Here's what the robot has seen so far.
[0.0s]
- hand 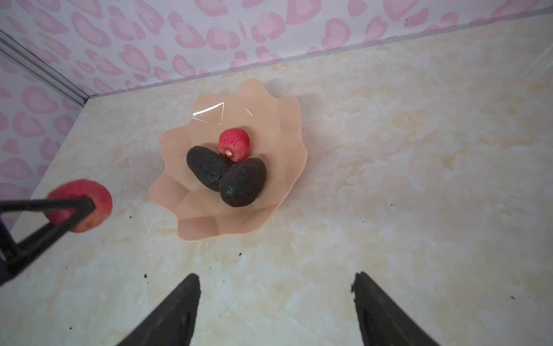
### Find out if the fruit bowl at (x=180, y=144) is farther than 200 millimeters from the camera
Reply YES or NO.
YES.

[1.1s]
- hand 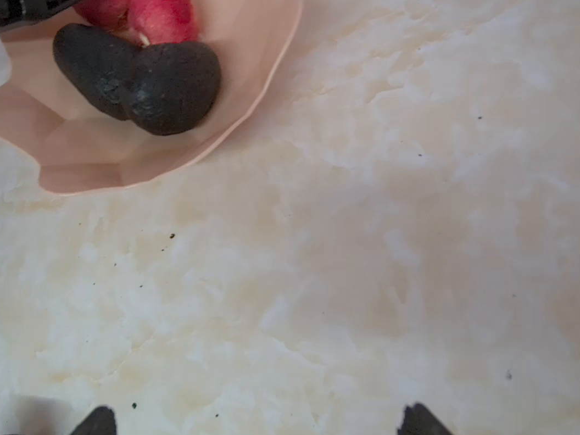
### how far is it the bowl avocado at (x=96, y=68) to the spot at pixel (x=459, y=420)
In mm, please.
309 millimeters.

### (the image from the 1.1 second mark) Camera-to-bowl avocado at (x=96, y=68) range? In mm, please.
254 millimeters.

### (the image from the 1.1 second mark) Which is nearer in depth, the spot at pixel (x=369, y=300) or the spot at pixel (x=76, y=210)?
The spot at pixel (x=369, y=300).

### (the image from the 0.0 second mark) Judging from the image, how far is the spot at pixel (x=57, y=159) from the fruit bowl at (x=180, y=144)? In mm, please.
440 millimeters.

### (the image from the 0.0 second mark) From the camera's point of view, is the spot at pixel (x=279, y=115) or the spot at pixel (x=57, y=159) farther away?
The spot at pixel (x=57, y=159).

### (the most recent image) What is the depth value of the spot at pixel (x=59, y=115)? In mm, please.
279 millimeters.

